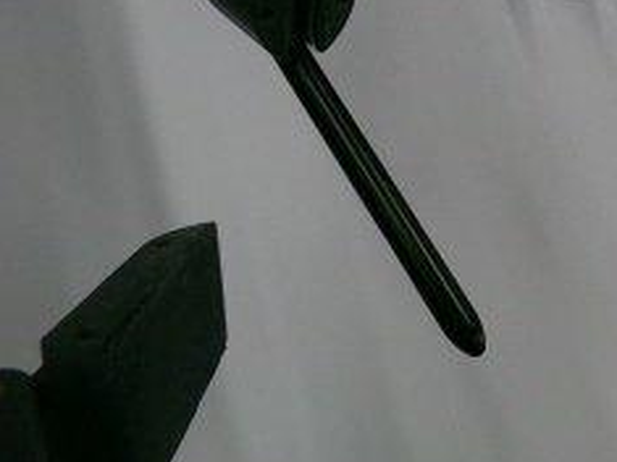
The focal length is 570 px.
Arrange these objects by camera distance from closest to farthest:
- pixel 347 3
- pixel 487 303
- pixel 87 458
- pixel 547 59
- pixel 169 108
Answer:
pixel 87 458
pixel 347 3
pixel 169 108
pixel 487 303
pixel 547 59

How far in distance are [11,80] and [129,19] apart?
0.157ft

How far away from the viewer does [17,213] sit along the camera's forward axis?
19.9 centimetres

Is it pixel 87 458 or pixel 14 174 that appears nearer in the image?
pixel 87 458

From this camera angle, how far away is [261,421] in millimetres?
203

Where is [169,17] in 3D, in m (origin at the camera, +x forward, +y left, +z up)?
(0.233, 0.054, 0.085)

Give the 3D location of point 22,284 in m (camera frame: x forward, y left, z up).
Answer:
(0.194, 0.089, -0.017)

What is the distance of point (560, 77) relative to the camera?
0.294m

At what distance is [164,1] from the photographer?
234 millimetres

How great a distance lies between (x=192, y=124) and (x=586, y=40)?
9.10 inches

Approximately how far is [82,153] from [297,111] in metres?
0.083

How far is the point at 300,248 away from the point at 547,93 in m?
0.165

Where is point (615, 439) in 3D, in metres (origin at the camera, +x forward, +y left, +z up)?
(0.245, -0.140, -0.096)

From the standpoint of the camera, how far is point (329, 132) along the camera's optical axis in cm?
11.6

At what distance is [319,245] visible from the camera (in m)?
0.227

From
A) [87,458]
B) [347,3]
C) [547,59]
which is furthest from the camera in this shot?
[547,59]

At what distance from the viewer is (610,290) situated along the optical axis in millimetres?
267

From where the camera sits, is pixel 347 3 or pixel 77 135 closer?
pixel 347 3

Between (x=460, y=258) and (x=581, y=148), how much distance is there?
0.104m

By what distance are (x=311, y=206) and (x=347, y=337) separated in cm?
5.4

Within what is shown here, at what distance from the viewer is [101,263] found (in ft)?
0.664

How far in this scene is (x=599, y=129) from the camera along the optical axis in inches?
11.54

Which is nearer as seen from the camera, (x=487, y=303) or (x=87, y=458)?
(x=87, y=458)
